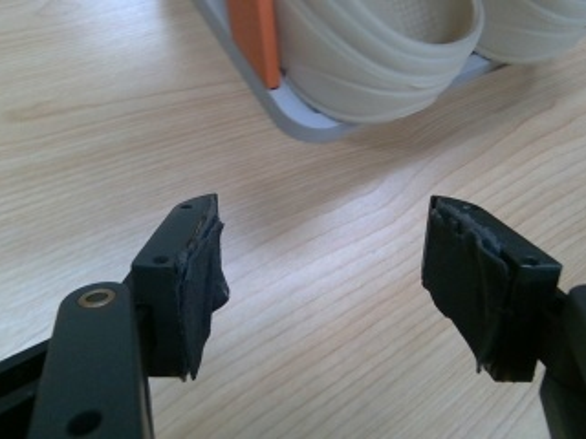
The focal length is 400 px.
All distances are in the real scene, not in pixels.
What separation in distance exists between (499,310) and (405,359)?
103 mm

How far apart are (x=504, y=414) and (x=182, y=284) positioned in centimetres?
16.5

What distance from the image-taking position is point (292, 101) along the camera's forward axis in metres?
0.196

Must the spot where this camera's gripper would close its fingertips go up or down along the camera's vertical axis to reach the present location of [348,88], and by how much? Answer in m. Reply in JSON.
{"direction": "up", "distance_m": 0.060}

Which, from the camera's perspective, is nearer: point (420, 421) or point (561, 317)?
point (561, 317)

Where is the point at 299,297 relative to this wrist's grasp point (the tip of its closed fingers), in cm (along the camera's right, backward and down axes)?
(-0.5, -5.7, 3.1)

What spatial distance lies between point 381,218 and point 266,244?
0.060m

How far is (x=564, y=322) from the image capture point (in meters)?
0.069

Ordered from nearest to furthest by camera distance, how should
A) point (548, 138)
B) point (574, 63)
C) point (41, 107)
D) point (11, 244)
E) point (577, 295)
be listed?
point (577, 295) → point (11, 244) → point (41, 107) → point (548, 138) → point (574, 63)

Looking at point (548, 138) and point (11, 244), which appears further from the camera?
point (548, 138)

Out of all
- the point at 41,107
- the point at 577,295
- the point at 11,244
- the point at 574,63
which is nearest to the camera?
the point at 577,295

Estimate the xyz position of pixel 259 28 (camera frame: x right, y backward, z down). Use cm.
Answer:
(-1.5, -17.8, -8.6)

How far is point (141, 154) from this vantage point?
0.175 m

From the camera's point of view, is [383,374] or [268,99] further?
[268,99]

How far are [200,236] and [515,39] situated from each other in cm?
23.5

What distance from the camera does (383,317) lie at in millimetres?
175

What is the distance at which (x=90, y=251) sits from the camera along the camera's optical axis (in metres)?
0.153

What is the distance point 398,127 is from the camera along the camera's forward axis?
224mm

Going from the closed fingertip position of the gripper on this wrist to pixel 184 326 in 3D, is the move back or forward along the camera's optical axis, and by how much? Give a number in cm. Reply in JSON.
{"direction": "back", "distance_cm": 3.7}

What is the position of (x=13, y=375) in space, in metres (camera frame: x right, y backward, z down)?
(-0.045, -0.062, 0.025)

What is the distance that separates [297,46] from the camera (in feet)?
0.588

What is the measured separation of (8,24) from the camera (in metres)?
0.184

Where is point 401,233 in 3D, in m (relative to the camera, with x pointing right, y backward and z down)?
(0.053, -0.195, 0.007)

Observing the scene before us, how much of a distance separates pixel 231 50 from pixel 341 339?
15.4 centimetres

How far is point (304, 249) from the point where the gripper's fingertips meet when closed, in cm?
6.7

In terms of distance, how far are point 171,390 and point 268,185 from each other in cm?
9.5

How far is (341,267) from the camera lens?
17.9cm
